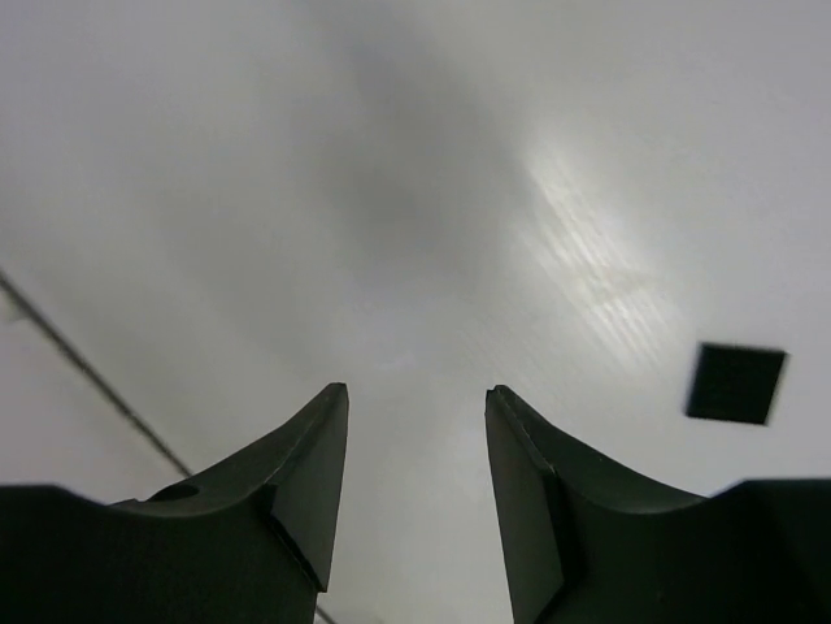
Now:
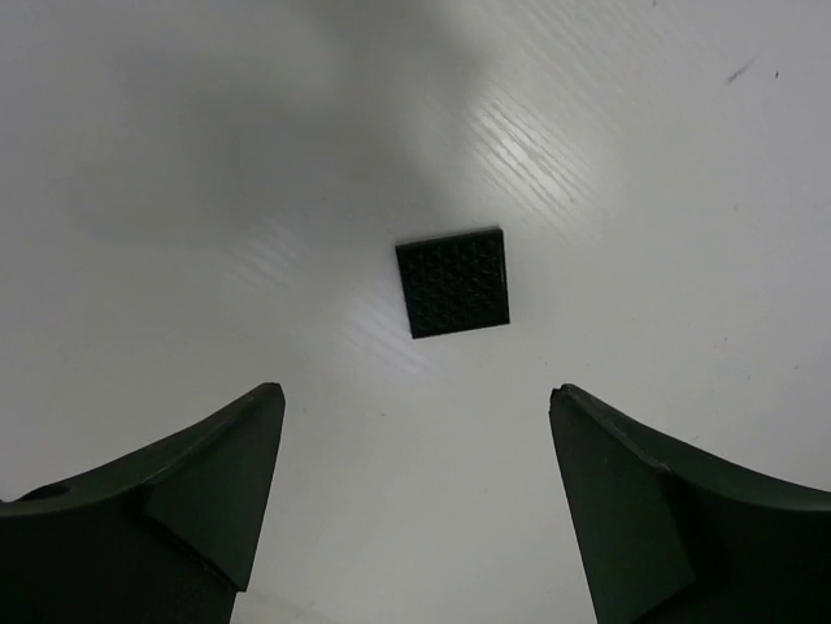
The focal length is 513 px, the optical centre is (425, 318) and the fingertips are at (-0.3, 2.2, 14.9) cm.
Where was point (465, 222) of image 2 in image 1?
[764, 341]
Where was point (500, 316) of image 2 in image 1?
[759, 417]
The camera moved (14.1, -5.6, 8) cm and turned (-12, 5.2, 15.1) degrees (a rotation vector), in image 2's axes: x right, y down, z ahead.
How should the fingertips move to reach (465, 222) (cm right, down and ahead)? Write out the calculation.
In image 1: (764, 341)
Lens distortion: small
With the camera's turn undone = (764, 341) rotated by (12, -5.2, -15.1) degrees = (691, 154)
Disparity in x = 691 - 465 = 226 px
Pixels from centre = 691 - 425 = 266 px
Depth = (focal length * move right - pixels from centre * move ahead) / disparity = (513 * 14.1 - 266 * 8) / 226 = (7233.3 - 2128) / 226 = 5105.3 / 226 = 22.6 cm
Right of the camera = (x - centre x) * depth / focal length = (465 - 425) * 22.6 / 513 = 1.8 cm
Down from the camera = (y - centre y) * depth / focal length = (222 - 318) * 22.6 / 513 = -4.2 cm
From the fingertips = (right, down, depth) - fingertips = (1.8, -4.2, 22.6) - (-0.3, 2.2, 14.9) = (2.1, -6.4, 7.7) cm
Is that point where the fingertips would close? no
